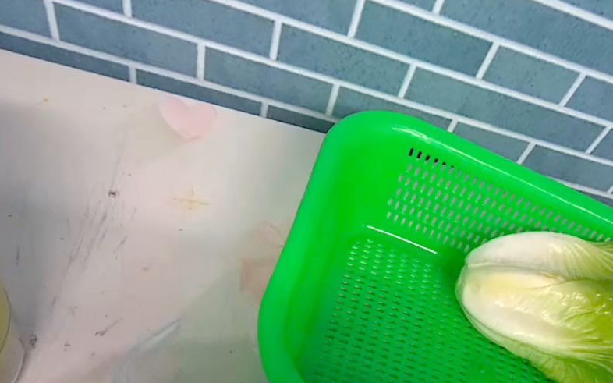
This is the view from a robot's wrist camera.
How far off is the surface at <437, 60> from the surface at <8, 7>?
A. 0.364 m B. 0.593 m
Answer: A.
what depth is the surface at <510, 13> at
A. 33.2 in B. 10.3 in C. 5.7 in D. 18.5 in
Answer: D.
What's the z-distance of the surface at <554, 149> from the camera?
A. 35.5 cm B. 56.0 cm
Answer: B.
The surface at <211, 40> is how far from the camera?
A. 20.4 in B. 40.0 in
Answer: A.
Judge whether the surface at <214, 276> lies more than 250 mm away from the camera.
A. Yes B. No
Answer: A.
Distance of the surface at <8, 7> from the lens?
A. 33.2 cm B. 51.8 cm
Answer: B.
